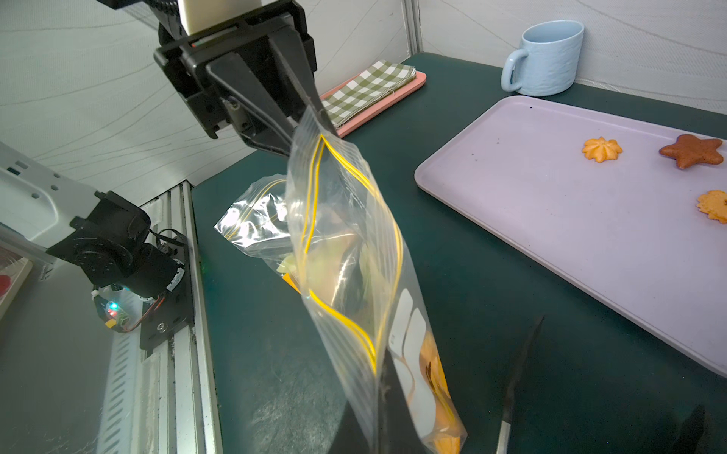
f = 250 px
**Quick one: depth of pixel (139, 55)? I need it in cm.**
Approximately 48.6 centimetres.

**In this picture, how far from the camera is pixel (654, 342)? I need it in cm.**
Roughly 22.1 centimetres.

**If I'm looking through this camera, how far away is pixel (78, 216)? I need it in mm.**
The camera is 297 millimetres from pixel (78, 216).

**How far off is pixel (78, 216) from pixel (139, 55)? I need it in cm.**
Looks like 36.2 centimetres.

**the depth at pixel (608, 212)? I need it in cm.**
Its depth is about 30.4 centimetres.

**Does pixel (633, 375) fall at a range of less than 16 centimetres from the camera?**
No.

